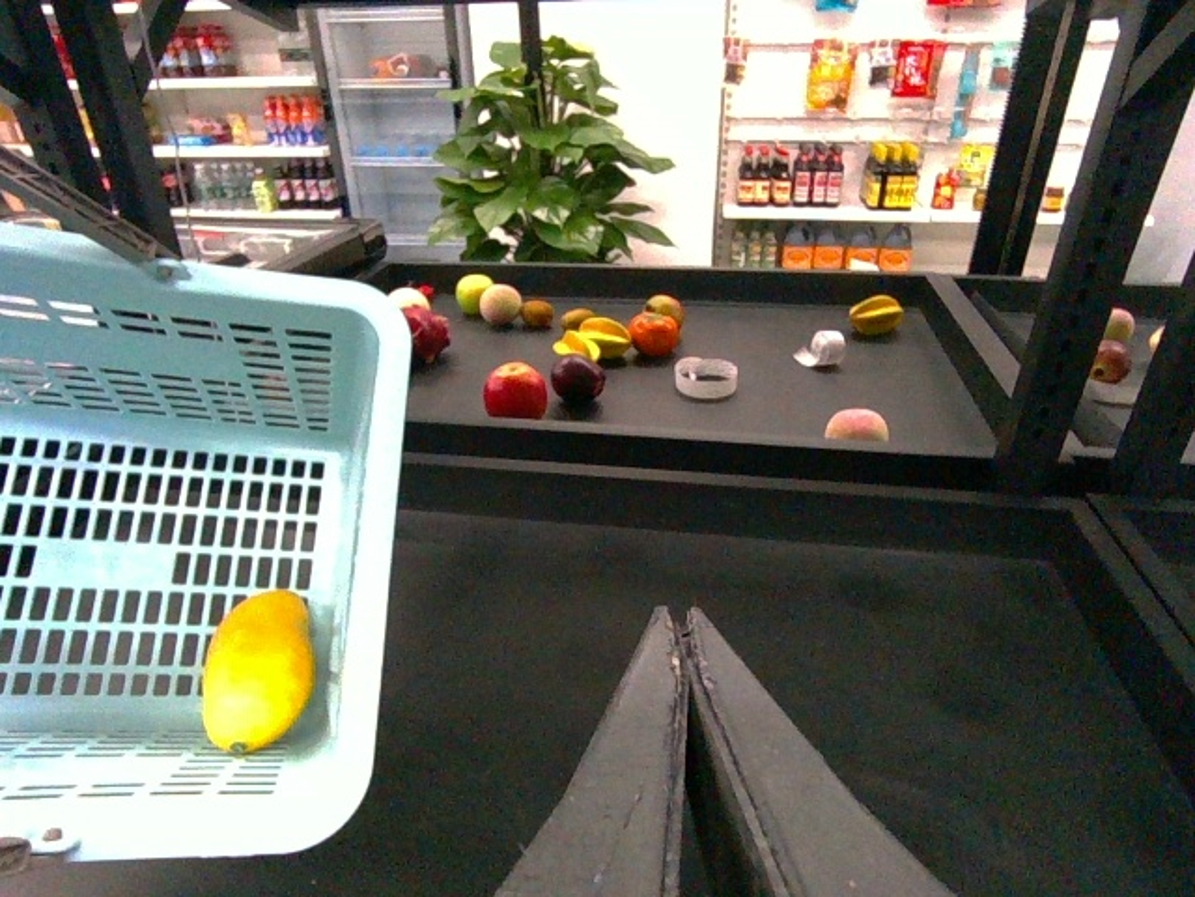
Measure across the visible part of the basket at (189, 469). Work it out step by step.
Physical size ≈ 28.3 cm
Edges: (205, 266), (205, 856)
Apparent size = 856 - 266 = 590 px
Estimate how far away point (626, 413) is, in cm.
112.1
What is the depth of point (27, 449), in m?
0.524
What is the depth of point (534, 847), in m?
0.060
